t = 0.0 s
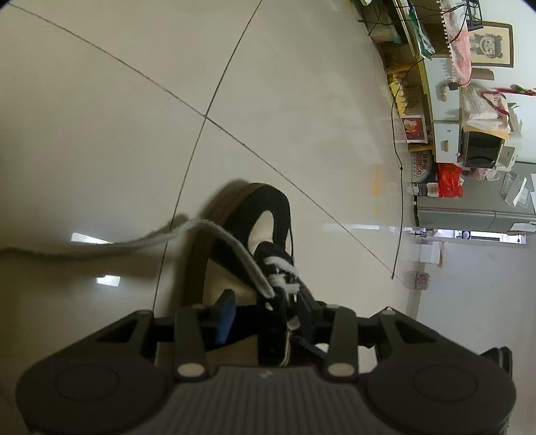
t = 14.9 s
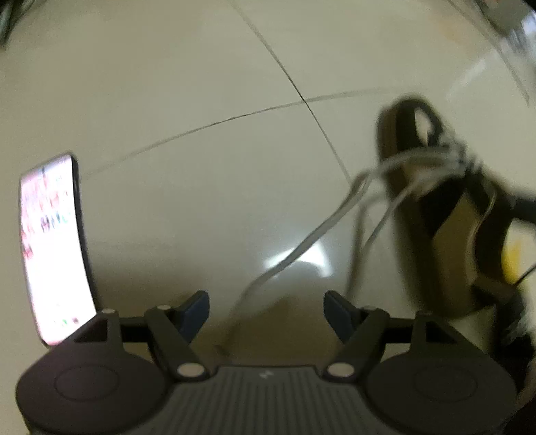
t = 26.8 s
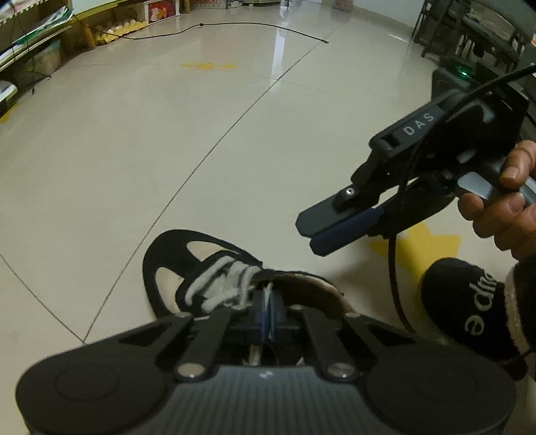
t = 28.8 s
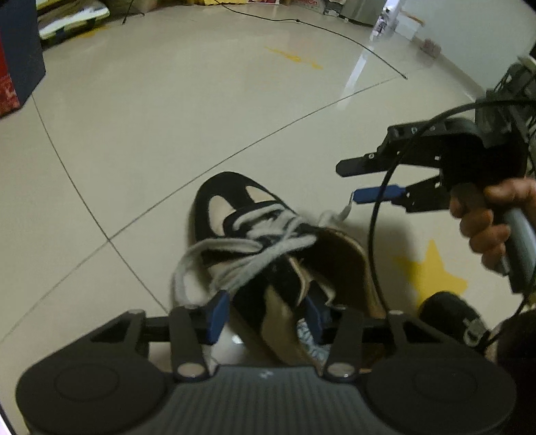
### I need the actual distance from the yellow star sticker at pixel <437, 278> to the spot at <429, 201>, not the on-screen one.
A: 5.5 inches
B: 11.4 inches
A

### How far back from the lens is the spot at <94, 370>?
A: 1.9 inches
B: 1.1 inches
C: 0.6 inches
A

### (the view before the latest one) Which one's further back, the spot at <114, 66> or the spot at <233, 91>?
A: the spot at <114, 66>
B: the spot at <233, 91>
A

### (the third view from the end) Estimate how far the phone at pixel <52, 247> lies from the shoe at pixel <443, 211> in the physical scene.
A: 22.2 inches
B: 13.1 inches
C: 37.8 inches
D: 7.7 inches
B

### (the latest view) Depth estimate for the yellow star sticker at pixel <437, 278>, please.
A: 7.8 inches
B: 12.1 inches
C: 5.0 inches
B

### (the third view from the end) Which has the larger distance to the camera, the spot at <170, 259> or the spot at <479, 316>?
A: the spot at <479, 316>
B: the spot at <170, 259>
A

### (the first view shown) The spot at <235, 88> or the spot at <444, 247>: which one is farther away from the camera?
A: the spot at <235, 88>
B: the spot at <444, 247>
B

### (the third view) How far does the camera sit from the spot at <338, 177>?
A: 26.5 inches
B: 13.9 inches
B

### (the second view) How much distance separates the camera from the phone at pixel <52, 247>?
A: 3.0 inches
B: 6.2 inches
B

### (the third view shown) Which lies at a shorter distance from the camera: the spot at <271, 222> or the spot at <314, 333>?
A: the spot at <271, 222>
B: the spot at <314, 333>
B

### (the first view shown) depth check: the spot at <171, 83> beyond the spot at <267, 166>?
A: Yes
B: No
B

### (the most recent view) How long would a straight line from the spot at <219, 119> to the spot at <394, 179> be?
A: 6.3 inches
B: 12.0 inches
B

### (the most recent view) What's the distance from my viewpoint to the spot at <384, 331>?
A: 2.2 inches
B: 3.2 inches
B

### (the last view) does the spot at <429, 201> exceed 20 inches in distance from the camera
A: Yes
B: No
B

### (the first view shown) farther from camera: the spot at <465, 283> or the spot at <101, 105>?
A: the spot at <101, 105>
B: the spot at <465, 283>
B

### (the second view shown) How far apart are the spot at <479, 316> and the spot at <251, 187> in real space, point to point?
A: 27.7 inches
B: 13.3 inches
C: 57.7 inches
B

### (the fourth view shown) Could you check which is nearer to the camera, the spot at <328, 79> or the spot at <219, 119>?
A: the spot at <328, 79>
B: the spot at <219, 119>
B

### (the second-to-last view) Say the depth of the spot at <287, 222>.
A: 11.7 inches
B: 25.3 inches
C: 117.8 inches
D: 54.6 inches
A

